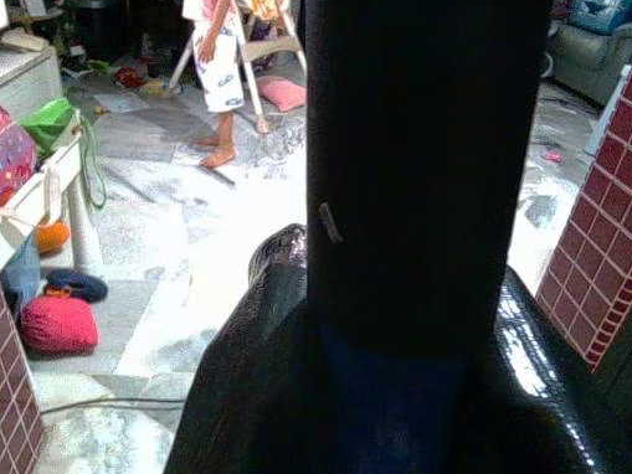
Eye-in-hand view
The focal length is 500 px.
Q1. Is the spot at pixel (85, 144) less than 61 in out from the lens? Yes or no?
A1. yes

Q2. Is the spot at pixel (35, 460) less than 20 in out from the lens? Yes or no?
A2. no

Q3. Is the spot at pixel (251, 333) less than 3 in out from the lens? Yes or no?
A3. yes

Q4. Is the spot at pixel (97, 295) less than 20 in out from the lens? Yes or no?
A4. no

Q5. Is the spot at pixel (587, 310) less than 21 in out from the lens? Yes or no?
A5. no

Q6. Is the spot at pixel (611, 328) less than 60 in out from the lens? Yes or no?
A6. yes

